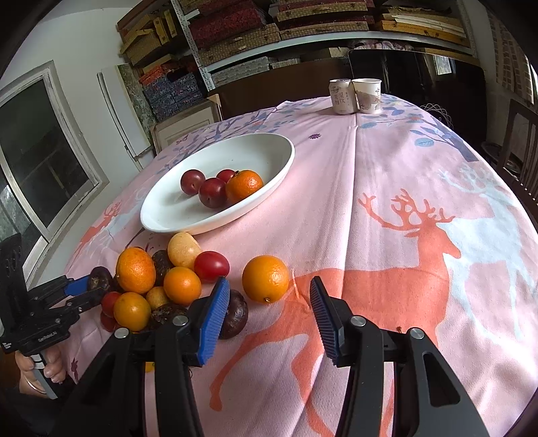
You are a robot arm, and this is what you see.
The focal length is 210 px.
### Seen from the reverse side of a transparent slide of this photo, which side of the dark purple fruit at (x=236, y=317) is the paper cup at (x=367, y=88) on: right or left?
left

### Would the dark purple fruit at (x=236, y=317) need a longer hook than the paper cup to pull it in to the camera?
no

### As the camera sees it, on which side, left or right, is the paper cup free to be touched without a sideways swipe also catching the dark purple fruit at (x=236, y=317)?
right

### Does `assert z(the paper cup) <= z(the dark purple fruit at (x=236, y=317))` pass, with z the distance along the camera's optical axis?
no

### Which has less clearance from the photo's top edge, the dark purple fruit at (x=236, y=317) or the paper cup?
the paper cup

